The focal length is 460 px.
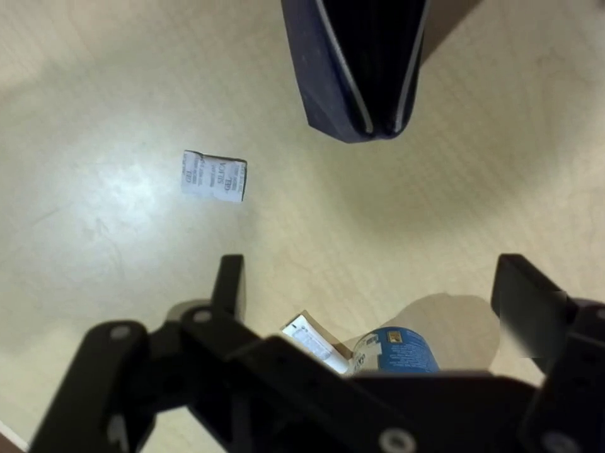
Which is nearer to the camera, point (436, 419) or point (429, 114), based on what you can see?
point (436, 419)

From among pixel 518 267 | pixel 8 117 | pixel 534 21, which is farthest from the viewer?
pixel 8 117

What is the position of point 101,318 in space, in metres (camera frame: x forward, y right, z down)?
(0.426, -0.188, 0.087)

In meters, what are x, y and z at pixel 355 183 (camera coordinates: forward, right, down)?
(0.362, 0.041, -0.034)

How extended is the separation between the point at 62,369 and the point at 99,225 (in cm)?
17.5

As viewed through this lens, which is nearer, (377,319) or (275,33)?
(275,33)

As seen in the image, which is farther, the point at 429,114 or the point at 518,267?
the point at 429,114

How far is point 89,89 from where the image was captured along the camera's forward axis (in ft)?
1.100

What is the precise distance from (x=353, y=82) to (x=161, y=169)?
0.207 meters

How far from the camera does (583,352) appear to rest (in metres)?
0.096

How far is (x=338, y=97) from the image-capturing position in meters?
0.216

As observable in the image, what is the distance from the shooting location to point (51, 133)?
35.0 centimetres

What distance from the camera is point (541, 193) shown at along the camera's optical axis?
1.186ft

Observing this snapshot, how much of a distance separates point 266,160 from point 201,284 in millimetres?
130

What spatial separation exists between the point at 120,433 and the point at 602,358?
95 millimetres

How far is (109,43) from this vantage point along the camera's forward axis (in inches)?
12.65

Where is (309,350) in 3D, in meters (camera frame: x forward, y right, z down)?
(0.419, 0.006, 0.112)

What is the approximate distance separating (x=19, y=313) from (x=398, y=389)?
443mm

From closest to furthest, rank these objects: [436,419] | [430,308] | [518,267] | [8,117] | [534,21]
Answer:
[436,419], [518,267], [534,21], [8,117], [430,308]

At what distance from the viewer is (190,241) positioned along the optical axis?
0.388 metres

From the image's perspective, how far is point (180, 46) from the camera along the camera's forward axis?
321mm

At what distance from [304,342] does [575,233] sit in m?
0.240

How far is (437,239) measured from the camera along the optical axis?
14.98 inches
